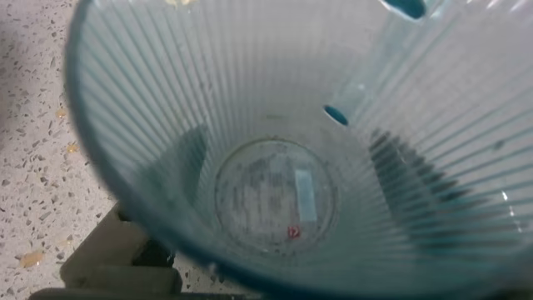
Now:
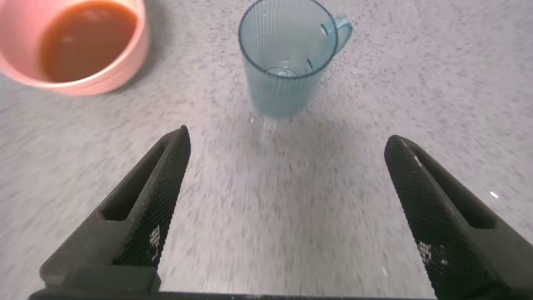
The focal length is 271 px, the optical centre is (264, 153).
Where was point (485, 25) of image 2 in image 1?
out of view
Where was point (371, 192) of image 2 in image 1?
out of view
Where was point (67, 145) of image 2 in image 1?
out of view
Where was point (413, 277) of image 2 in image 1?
out of view
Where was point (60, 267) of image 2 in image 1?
on the gripper
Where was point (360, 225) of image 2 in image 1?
out of view
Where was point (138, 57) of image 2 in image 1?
out of view
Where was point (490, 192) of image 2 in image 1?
out of view
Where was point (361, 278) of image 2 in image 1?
out of view
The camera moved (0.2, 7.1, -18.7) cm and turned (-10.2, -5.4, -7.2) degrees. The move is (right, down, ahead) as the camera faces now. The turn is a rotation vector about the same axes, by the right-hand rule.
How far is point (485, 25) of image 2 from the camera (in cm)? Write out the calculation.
In image 1: out of view, so can't triangulate
Estimated depth: about 35.5 cm
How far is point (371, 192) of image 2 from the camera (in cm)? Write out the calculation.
In image 1: out of view, so can't triangulate
Estimated depth: about 29.8 cm
